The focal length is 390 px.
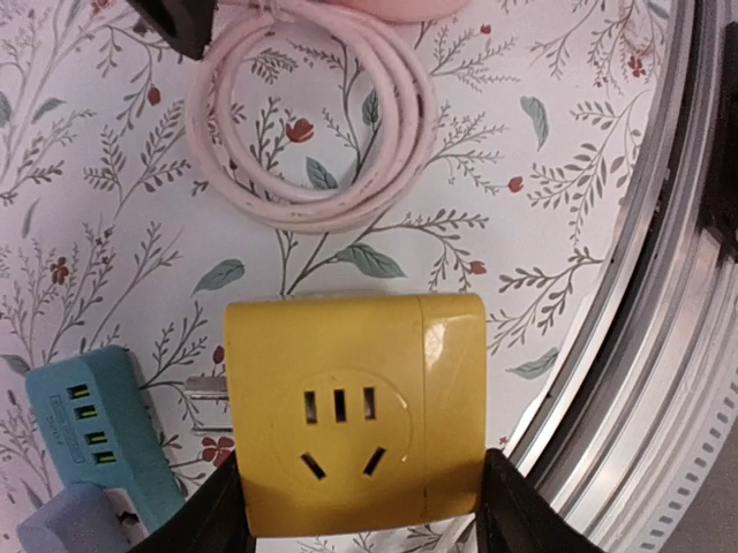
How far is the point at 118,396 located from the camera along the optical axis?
0.144 meters

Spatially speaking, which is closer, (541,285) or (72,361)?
(72,361)

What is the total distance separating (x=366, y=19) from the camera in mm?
169

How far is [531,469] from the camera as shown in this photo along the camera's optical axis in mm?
175

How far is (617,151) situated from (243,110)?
192 mm

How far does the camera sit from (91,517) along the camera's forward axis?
0.115 metres

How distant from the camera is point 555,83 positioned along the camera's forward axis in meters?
0.173

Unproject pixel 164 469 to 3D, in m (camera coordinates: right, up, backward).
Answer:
(-0.098, -0.097, -0.158)

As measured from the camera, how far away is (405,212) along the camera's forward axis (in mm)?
169

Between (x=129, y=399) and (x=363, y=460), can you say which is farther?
(x=129, y=399)

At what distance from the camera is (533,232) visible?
0.172 meters

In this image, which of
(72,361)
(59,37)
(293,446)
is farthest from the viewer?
(59,37)

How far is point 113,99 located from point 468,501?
22.8 cm

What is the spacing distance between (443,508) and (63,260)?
20.1 cm

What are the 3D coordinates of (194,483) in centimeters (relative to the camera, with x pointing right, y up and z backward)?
(-8.6, -10.6, -16.4)

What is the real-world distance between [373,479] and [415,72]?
0.554 feet

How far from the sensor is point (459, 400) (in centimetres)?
8.2

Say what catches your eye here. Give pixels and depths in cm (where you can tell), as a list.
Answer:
- yellow cube adapter (352, 415): 7.9 cm
- teal power strip (92, 426): 13.2 cm
- coiled pink cord (311, 127)
